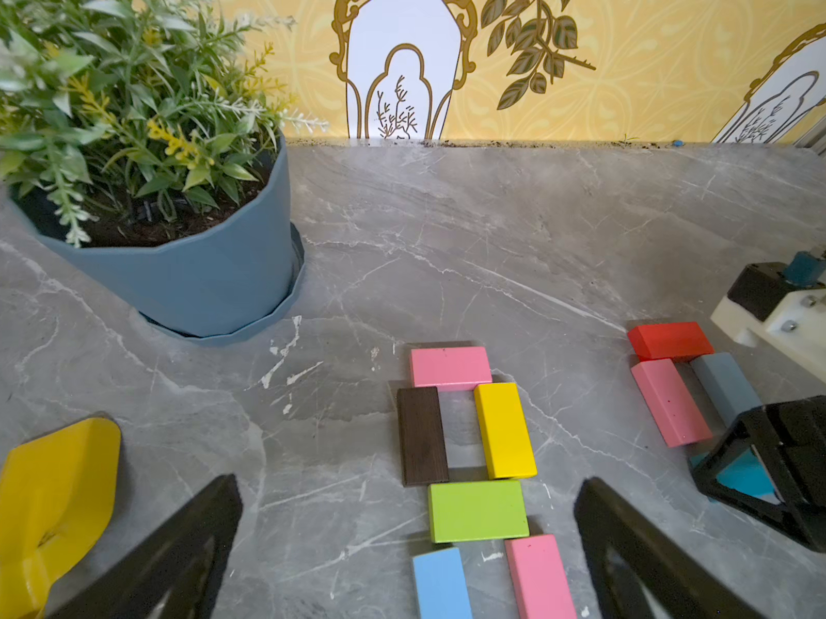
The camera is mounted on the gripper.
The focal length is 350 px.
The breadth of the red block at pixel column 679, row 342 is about 32 millimeters.
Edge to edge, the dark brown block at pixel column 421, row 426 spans 30 millimeters.
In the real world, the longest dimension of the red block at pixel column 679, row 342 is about 64 millimeters.
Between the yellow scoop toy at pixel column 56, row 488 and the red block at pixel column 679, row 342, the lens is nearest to the yellow scoop toy.
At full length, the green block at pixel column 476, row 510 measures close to 60 millimeters.
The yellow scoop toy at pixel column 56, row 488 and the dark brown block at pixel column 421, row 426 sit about 213 millimeters from each other.
